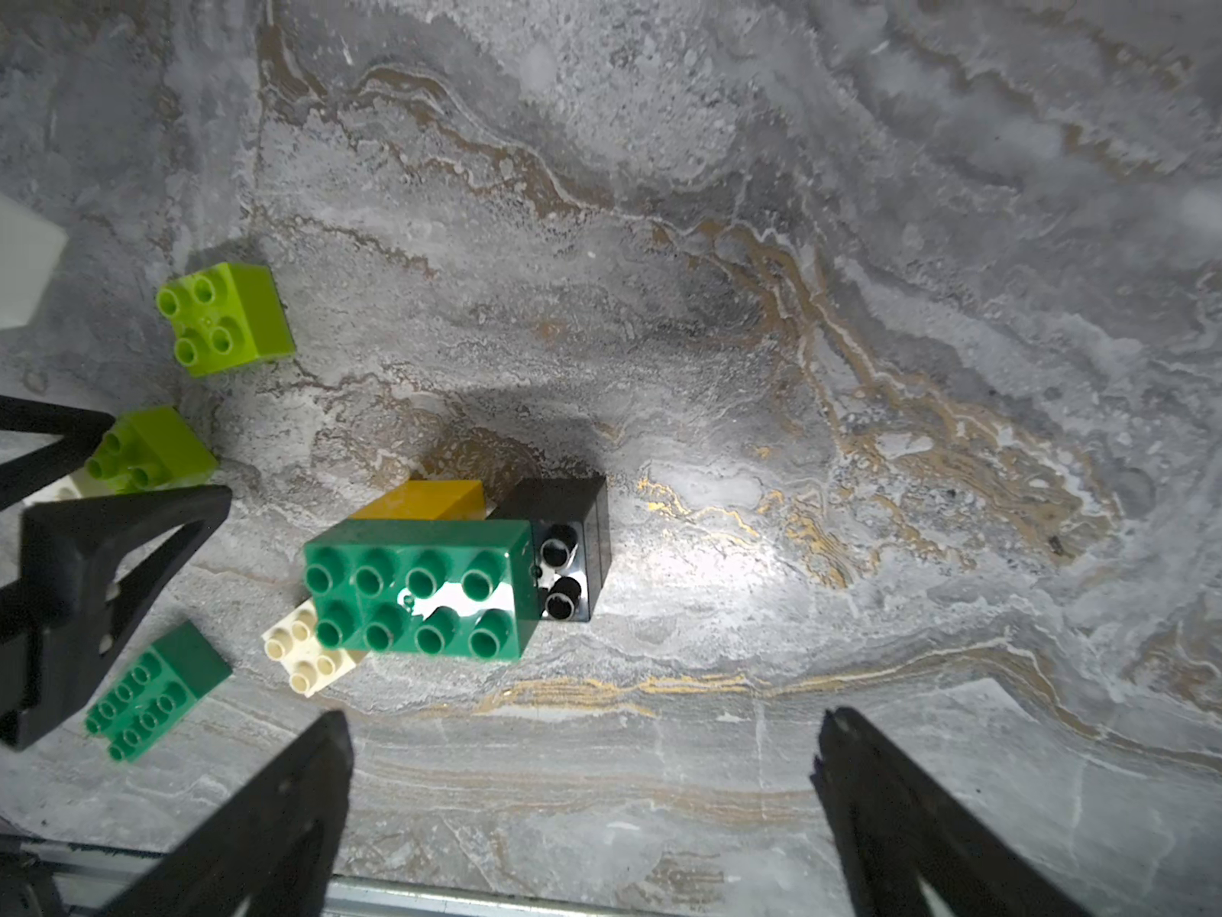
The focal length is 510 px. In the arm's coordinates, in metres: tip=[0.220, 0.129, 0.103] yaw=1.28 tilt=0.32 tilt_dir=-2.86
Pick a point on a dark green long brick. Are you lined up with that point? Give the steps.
Dark green long brick: at (423, 589)
Spot straight below the gripper: (642, 542)
Gap right in the image ≈ -0.054 m
Gap up in the image ≈ 0.006 m (as if seen from straight overhead; perspective puts the point's pixel below the landing spot)
Image right, in the arm's axes = (cos(yaw), sin(yaw)) = (cos(1.28), sin(1.28)) = (0.287, 0.958)
Image up, in the arm's axes = (-sin(yaw), cos(yaw)) = (-0.958, 0.287)
Move = gap right × image right + gap up × image up = -0.054 × (0.287, 0.958) + 0.006 × (-0.958, 0.287) = (-0.021, -0.050) m
Target = tip + move = (0.220, 0.129) + (-0.021, -0.050) = (0.199, 0.079) m
Length of the move = √((-0.021)² + (-0.050)²) = 0.054 m
Lined up (within 0.02 m)? 0.054 ≥ 0.02, so no
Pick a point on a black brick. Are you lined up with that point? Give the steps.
Black brick: at (571, 516)
Spot straight below the gripper: (642, 542)
Gap right in the image ≈ -0.019 m
Gap up in the image ≈ 0.019 m
Image right, in the arm's axes = (cos(yaw), sin(yaw)) = (cos(1.28), sin(1.28)) = (0.287, 0.958)
Image up, in the arm's axes = (-sin(yaw), cos(yaw)) = (-0.958, 0.287)
Move = gap right × image right + gap up × image up = -0.019 × (0.287, 0.958) + 0.019 × (-0.958, 0.287) = (-0.024, -0.013) m
Target = tip + move = (0.220, 0.129) + (-0.024, -0.013) = (0.196, 0.116) m
Length of the move = √((-0.024)² + (-0.013)²) = 0.027 m
Lined up (within 0.02 m)? 0.027 ≥ 0.02, so no
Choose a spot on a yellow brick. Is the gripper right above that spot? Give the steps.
Yellow brick: at (431, 499)
Spot straight below the gripper: (642, 542)
Gap right in the image ≈ -0.071 m
Gap up in the image ≈ 0.016 m
Image right, in the arm's axes = (cos(yaw), sin(yaw)) = (cos(1.28), sin(1.28)) = (0.287, 0.958)
Image up, in the arm's axes = (-sin(yaw), cos(yaw)) = (-0.958, 0.287)
Move = gap right × image right + gap up × image up = -0.071 × (0.287, 0.958) + 0.016 × (-0.958, 0.287) = (-0.036, -0.063) m
Target = tip + move = (0.220, 0.129) + (-0.036, -0.063) = (0.184, 0.066) m
Length of the move = √((-0.036)² + (-0.063)²) = 0.073 m
Lined up (within 0.02 m)? 0.073 ≥ 0.02, so no
